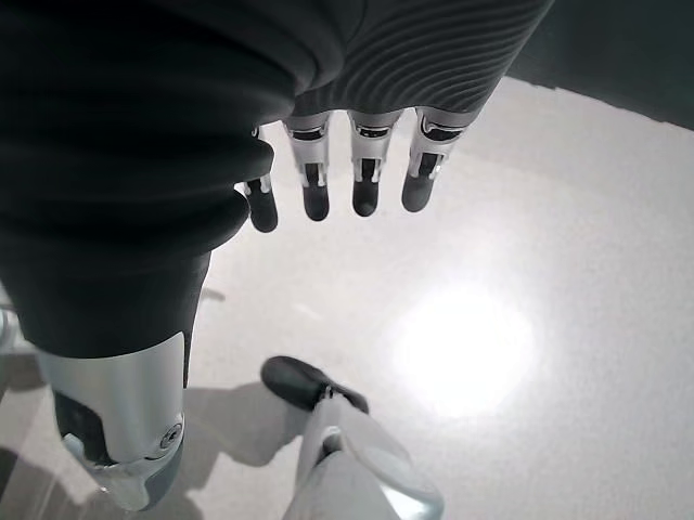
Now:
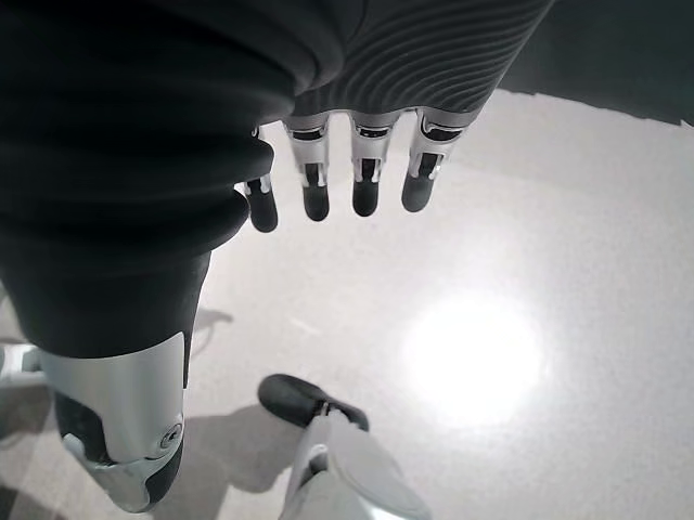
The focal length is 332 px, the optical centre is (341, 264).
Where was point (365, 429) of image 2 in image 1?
[367, 413]
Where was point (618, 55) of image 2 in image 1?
[641, 55]
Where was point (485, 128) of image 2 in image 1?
[501, 121]
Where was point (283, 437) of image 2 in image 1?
[285, 416]
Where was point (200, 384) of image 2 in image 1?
[202, 360]
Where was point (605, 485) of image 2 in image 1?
[594, 480]
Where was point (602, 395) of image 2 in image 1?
[597, 394]
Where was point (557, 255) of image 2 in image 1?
[565, 253]
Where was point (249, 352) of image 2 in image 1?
[253, 333]
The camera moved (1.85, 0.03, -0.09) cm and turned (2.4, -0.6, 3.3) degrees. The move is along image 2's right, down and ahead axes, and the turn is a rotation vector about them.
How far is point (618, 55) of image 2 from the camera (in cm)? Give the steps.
Match in image 1: (641, 55)
Lens distortion: small
Without the rotation = (641, 55) rotated by (-2.4, 0.6, -3.3) degrees = (627, 56)
Disparity in x = 627 - 618 = 9 px, too small to triangulate
Estimated depth: about 65.9 cm
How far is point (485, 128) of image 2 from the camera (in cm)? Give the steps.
Match in image 1: (501, 121)
Lens distortion: small
Without the rotation = (501, 121) rotated by (-2.4, 0.6, -3.3) degrees = (494, 128)
Disparity in x = 494 - 485 = 9 px, too small to triangulate
Estimated depth: about 63.8 cm
